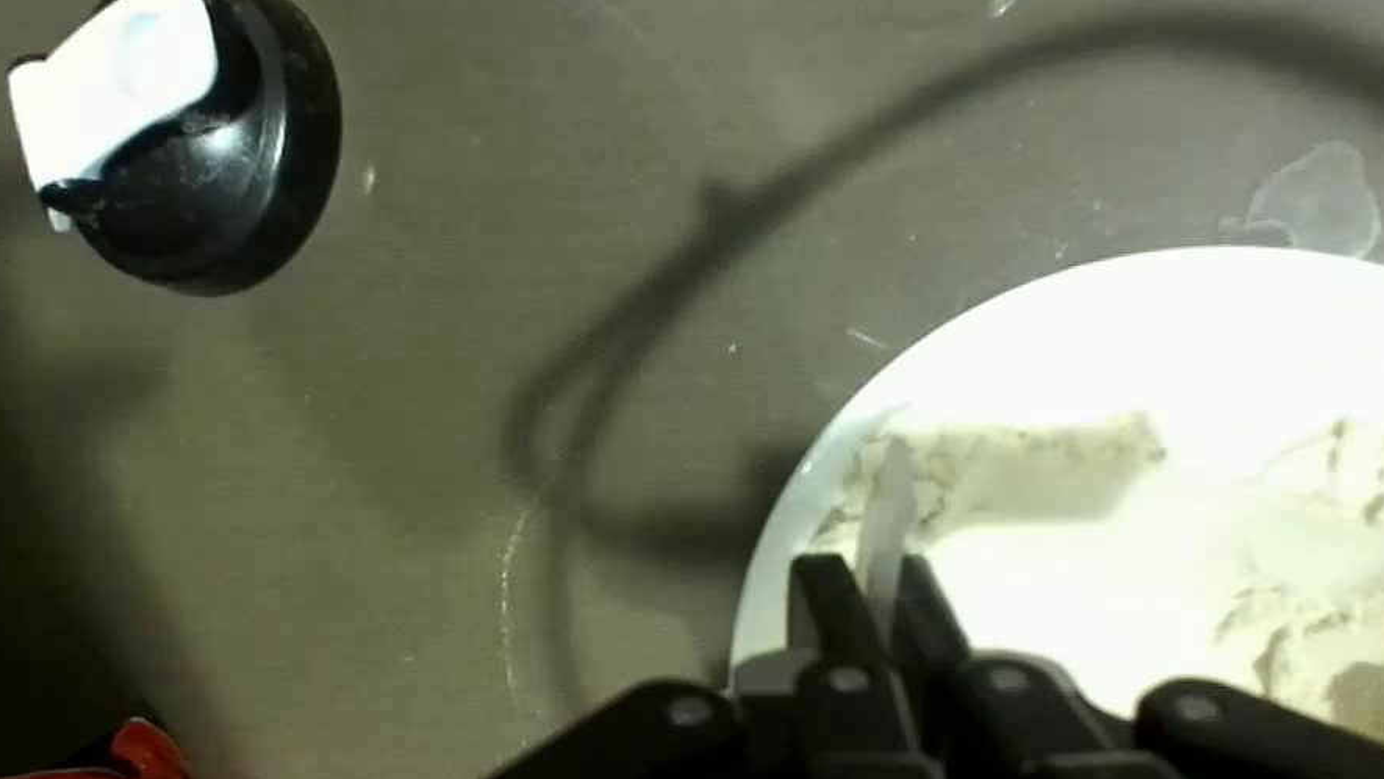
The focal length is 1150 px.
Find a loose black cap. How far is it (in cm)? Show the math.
Position in the image: (210, 163)
Edges: (59, 230), (321, 37)
Span in pixels = √((321 − 59)² + (230 − 37)²) = 325 px
Physical span ≈ 9.7 cm
Depth = focal length × physical span ÷ span in pixels = 1150 × 9.7 ÷ 325 = 34.3 cm
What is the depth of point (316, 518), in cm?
34.6
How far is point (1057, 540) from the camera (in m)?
0.20
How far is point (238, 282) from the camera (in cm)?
34.7
